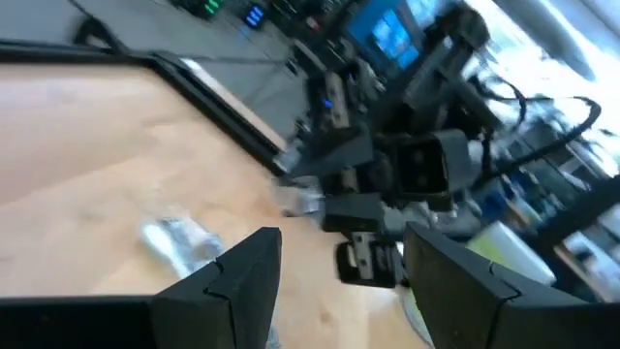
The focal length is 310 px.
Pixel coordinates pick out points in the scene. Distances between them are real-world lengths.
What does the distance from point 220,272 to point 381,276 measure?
0.716 feet

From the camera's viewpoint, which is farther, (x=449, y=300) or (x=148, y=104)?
(x=148, y=104)

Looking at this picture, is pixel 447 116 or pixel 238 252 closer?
pixel 238 252

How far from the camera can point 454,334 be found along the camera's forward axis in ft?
0.244

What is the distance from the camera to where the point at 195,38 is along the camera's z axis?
3635 mm

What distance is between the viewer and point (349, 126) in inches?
9.85

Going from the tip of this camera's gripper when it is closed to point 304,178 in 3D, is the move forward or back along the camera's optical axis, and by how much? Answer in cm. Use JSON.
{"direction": "forward", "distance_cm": 9.1}

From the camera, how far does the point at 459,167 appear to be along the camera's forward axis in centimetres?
23.0

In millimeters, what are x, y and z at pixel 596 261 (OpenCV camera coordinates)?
(3104, 915, 3399)

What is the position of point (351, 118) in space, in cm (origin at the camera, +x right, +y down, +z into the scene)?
(3.1, -4.8, 25.4)

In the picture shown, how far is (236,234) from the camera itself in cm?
39.2

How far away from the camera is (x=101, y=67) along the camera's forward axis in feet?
1.487

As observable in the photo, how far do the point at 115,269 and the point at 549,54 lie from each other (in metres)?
5.292

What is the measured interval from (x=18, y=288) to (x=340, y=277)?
234 millimetres

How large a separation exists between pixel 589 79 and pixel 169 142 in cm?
539.0

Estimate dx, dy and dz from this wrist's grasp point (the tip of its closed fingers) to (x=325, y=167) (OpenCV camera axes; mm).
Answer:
(-1, -26, 104)

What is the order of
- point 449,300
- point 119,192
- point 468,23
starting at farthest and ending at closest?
point 468,23, point 119,192, point 449,300

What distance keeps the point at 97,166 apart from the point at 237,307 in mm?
336

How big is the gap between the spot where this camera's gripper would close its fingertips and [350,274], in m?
0.184

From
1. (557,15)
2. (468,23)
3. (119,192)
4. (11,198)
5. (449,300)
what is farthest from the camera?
(557,15)

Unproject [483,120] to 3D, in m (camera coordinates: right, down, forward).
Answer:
(0.150, -0.050, 0.272)

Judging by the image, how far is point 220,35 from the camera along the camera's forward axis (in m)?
4.413

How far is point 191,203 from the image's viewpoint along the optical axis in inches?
14.90

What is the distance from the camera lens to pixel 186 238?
1.033 ft

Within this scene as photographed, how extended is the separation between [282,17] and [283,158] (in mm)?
5690

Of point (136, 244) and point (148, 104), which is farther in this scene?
point (148, 104)

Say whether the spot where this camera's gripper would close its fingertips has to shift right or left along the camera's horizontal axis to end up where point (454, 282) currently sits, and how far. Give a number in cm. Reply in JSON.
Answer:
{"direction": "right", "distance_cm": 2.3}
